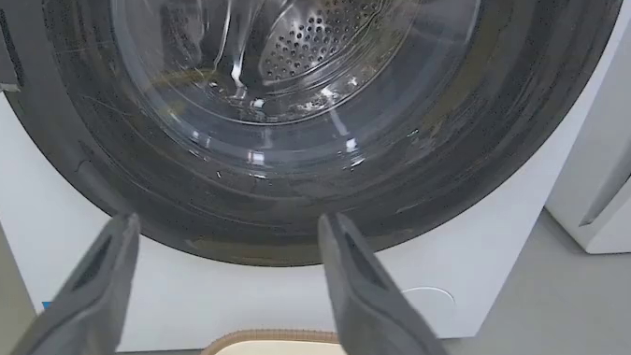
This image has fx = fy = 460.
For the point at x=459, y=229 versus the point at x=514, y=120, the deeper object is the point at x=459, y=229.
The point at x=30, y=262 sits deeper in the scene than the point at x=29, y=68, by 14.2 centimeters.
The depth at the point at x=96, y=182 is 39.9 centimeters.
The point at x=164, y=95 is at a depth of 42.6 centimeters.
The depth at the point at x=136, y=141 is 40.2 centimeters.
The distance of the point at x=30, y=262 from the point at x=96, y=182 is about 17.3 centimeters.
